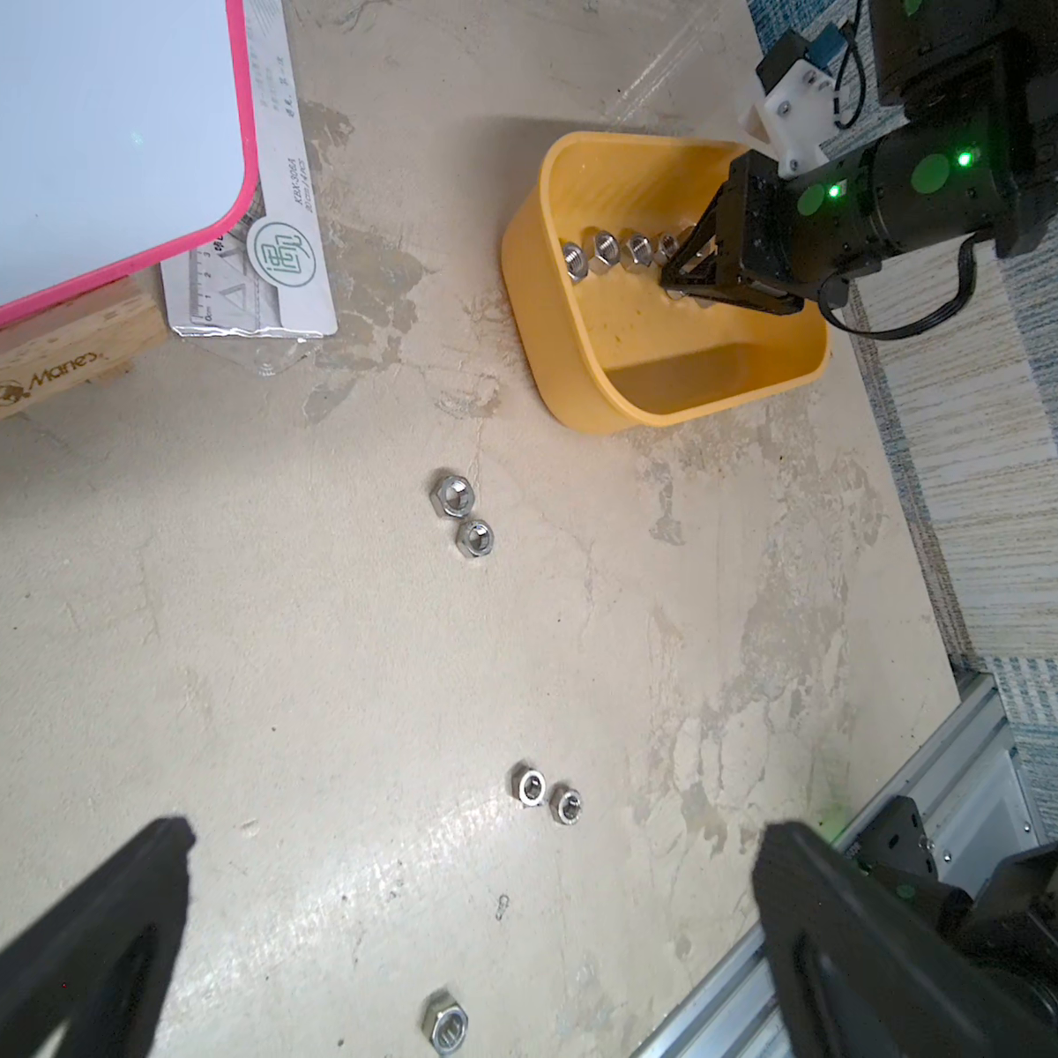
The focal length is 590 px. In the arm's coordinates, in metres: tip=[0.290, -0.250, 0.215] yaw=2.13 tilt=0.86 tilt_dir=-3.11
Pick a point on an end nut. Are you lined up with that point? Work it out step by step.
End nut: pixel (443, 1023)
Where the gripper would land if lowered straight down: (265, 740)
Gap right in the picture: about 0.088 m
Gap up in the picture: about -0.123 m
Picture right, in the arm's axes = (cos(yaw), sin(yaw)) = (cos(2.13), sin(2.13)) = (-0.531, 0.848)
Picture up, in the arm's axes = (-sin(yaw), cos(yaw)) = (-0.848, -0.531)
Move = gap right * picture right + gap up * picture up = 0.088 * (-0.531, 0.848) + (-0.123) * (-0.848, -0.531) = (0.058, 0.140) m
Target = tip + move = (0.290, -0.250) + (0.058, 0.140) = (0.348, -0.110) m
Distance to move = sqrt(0.058^2 + 0.140^2) = 0.152 m
Lined up (within 0.02 m)? 0.152 >= 0.02, so no
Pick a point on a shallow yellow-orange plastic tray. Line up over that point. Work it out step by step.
Shallow yellow-orange plastic tray: pixel (637, 358)
Where the gripper would land if lowered straight down: (265, 740)
Gap right in the picture: about 0.224 m
Gap up in the picture: about 0.223 m
Picture right, in the arm's axes = (cos(yaw), sin(yaw)) = (cos(2.13), sin(2.13)) = (-0.531, 0.848)
Picture up, in the arm's axes = (-sin(yaw), cos(yaw)) = (-0.848, -0.531)
Move = gap right * picture right + gap up * picture up = 0.224 * (-0.531, 0.848) + 0.223 * (-0.848, -0.531) = (-0.308, 0.072) m
Target = tip + move = (0.290, -0.250) + (-0.308, 0.072) = (-0.018, -0.178) m
Distance to move = sqrt((-0.308)^2 + 0.072^2) = 0.316 m
Lined up before the move (within 0.02 m)? 0.316 >= 0.02, so no
